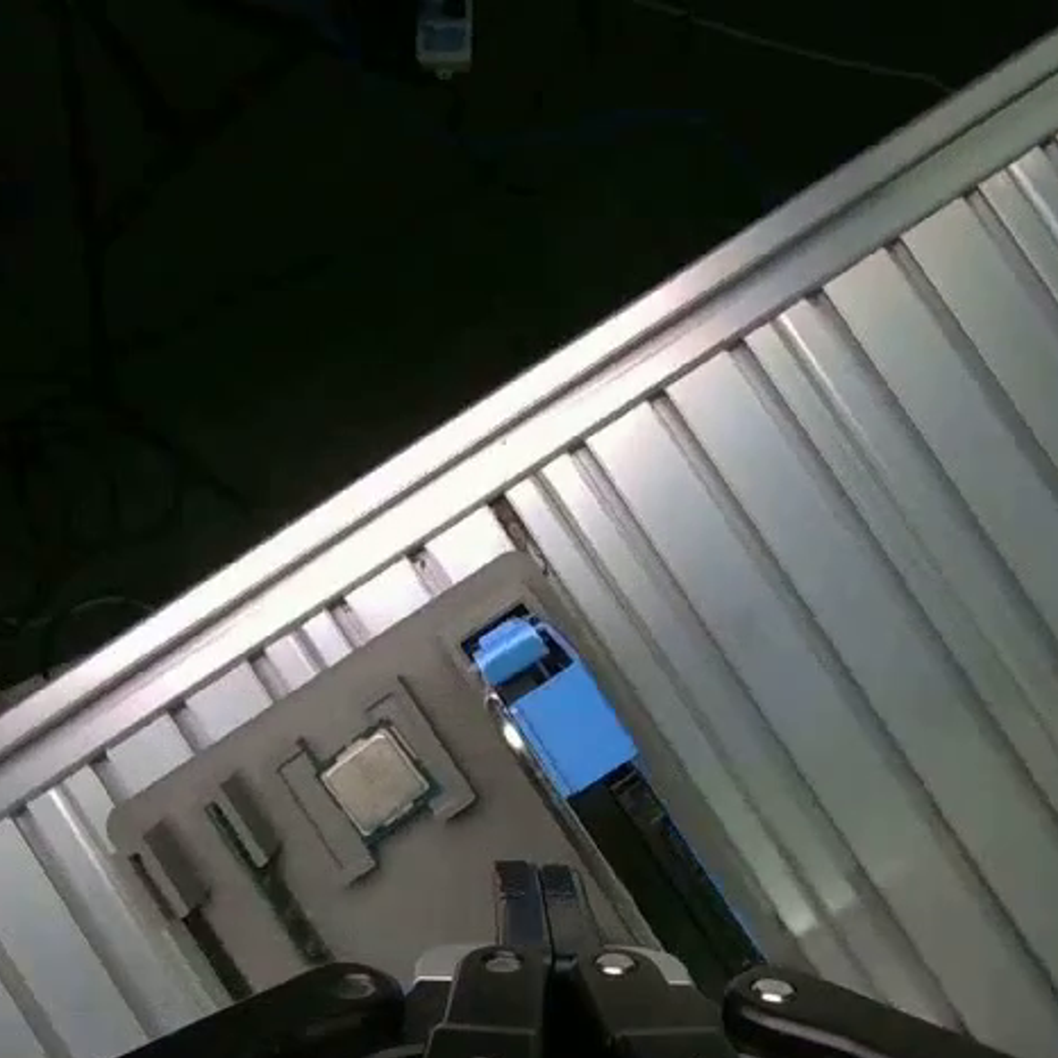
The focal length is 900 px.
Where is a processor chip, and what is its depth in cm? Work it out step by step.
Location: (375, 784)
Endpoints: (350, 747), (402, 816)
Size in pixels = sqrt((402 - 350)^2 + (816 - 747)^2) = 86 px
Actual size ≈ 3.4 cm
Distance from the camera = focal length * actual size / size in pixels = 900 * 3.4 / 86 = 35.6 cm
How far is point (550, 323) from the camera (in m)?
1.230
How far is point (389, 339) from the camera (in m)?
1.230
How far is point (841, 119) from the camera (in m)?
1.234
